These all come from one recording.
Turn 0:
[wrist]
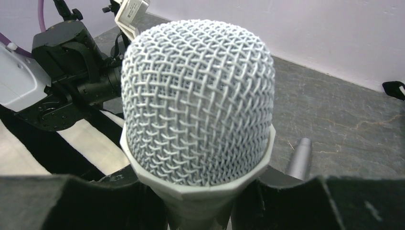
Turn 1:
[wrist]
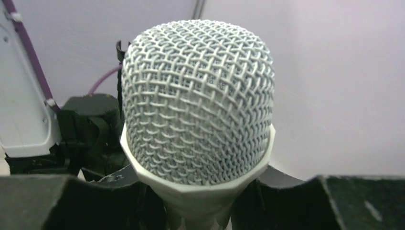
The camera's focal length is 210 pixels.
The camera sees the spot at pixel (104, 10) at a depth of 62 cm.
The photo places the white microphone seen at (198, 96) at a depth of 5 cm.
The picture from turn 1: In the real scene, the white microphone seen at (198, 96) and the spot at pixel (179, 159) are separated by 2 cm, point to point.
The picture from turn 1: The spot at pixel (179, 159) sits 6 cm from the camera.
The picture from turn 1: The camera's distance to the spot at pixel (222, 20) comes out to 76 cm.
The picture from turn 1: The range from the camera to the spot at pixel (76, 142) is 27 cm.
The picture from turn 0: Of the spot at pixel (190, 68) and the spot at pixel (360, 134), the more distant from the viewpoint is the spot at pixel (360, 134).
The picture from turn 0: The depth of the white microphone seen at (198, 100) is 5 cm.
